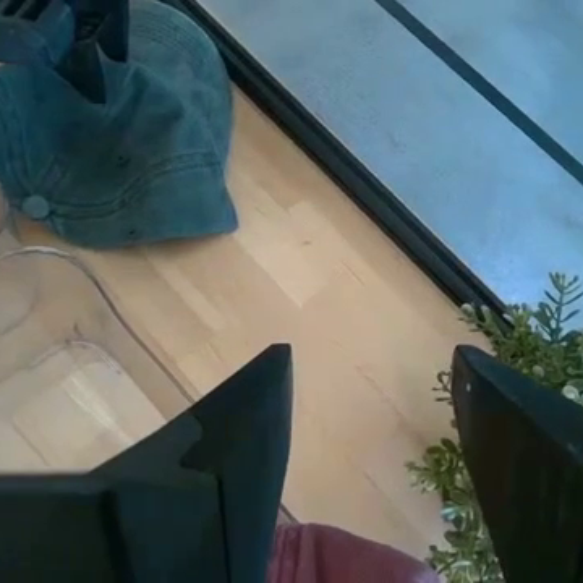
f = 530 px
the grey-green hat at (107, 169) sideways distance from gripper: left 6.5 in
the grey-green hat at (107, 169) forward distance from tips along the gripper's axis: 11.1 in
the pink cloth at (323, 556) forward distance from tips along the gripper's axis: 1.5 in
